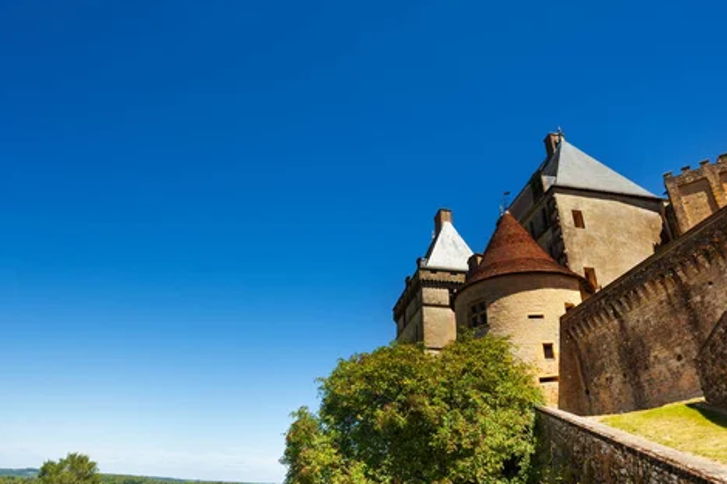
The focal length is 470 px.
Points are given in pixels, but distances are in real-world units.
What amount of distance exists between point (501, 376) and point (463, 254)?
19801 millimetres

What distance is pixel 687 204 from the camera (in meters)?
24.7

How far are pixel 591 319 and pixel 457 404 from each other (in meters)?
8.93

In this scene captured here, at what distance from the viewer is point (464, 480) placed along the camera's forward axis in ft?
36.3

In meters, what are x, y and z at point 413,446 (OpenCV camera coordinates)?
(1.29, 5.22, 11.80)

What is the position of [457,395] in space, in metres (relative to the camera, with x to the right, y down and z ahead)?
(2.45, 4.03, 12.20)

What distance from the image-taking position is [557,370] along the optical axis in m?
19.4

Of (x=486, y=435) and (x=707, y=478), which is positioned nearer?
(x=707, y=478)

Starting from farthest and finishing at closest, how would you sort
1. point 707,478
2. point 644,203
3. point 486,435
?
point 644,203 → point 486,435 → point 707,478

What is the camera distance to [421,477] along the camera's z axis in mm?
11517

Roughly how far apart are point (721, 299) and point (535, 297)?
702 centimetres

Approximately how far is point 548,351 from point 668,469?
13.6m

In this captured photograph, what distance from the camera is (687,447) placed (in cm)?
889

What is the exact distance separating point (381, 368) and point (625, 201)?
68.1ft

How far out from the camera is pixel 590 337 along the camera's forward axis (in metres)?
18.4

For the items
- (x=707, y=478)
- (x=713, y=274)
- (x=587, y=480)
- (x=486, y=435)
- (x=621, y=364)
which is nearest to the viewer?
(x=707, y=478)

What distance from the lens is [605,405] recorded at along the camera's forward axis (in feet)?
57.6

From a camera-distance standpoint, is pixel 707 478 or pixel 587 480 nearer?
pixel 707 478

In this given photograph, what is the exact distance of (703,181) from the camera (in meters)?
24.9

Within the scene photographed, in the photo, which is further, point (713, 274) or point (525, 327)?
point (525, 327)

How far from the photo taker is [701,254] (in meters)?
14.4

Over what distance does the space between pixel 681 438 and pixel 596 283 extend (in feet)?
49.0

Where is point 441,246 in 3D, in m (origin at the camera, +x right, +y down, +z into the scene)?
(5.34, 0.39, 32.35)
